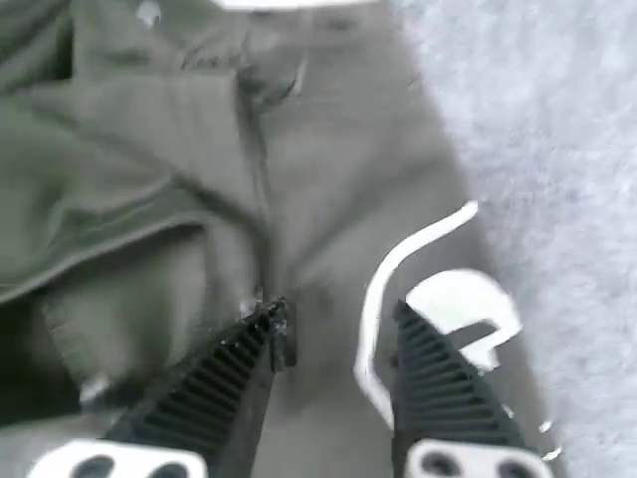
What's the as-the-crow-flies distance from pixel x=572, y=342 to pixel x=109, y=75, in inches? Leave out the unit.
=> 7.9
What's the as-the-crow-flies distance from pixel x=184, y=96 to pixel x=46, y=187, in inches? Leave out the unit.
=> 2.0
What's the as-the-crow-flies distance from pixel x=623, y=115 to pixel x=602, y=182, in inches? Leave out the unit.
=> 1.1
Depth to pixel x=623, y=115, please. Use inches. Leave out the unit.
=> 6.9
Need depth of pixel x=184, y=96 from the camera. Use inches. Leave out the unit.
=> 5.5
